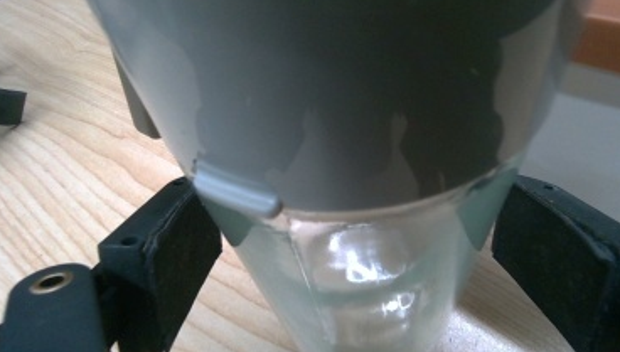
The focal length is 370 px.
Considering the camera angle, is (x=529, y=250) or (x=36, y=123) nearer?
(x=529, y=250)

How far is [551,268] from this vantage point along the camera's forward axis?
7.5 centimetres

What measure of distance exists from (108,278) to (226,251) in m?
0.10

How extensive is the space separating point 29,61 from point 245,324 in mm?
322

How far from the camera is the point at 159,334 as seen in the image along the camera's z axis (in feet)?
0.23

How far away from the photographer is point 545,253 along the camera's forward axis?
0.08 meters

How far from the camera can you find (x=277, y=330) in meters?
0.14

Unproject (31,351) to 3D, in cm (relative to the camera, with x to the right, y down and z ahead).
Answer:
(-3.6, 2.3, 4.9)

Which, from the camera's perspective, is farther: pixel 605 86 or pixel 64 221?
pixel 64 221

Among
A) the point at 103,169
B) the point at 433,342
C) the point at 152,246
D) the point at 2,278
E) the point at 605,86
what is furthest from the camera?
the point at 103,169

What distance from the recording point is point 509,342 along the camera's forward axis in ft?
0.42

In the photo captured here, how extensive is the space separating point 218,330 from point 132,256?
0.10 meters

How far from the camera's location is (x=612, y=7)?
8.2 centimetres

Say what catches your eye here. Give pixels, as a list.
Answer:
- jar (364, 277)

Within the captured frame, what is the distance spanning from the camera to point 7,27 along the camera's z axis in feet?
1.23

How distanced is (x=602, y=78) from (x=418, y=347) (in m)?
0.09

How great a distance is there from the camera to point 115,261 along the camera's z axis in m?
0.07

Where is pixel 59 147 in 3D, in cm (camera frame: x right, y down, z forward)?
(-16.0, -1.8, 23.9)
